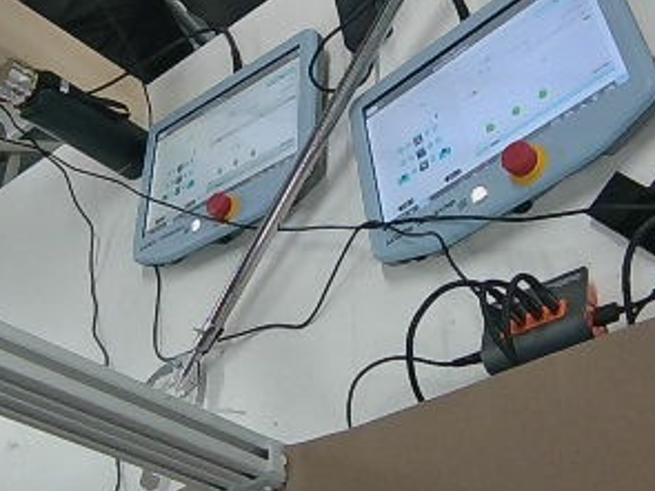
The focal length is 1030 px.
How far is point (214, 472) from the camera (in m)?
0.75
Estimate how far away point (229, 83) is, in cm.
124.9
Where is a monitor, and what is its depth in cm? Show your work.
Pixel: (533, 89)
Endpoints: (365, 197), (633, 19)
Apparent size = sqrt((633 - 365)**2 + (197 - 19)**2) = 322 px
Real size ~ 29.2 cm
Depth = focal length * real size / apparent size = 1030 * 29.2 / 322 = 93.4 cm
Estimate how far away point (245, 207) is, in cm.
111.7
